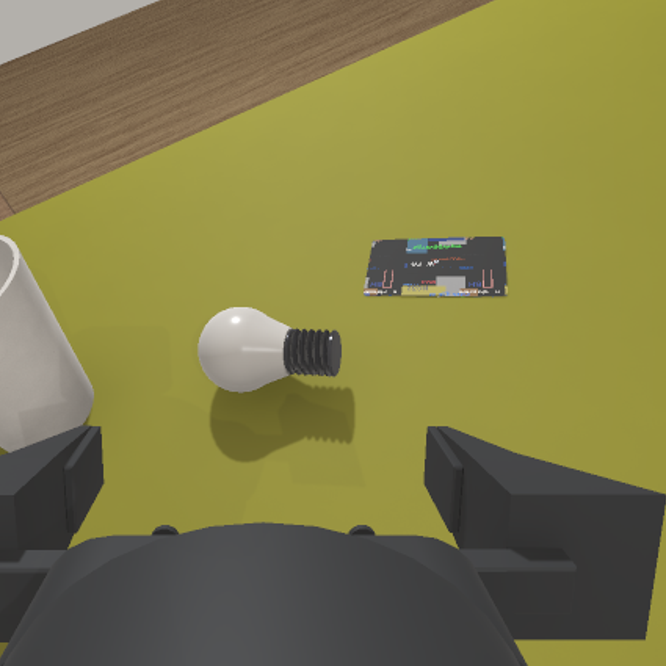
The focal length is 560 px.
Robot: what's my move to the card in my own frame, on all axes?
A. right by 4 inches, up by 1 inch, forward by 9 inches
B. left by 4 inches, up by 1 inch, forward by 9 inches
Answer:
A
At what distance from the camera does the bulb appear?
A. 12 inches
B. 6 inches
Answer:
A
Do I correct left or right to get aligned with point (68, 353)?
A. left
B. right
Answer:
A
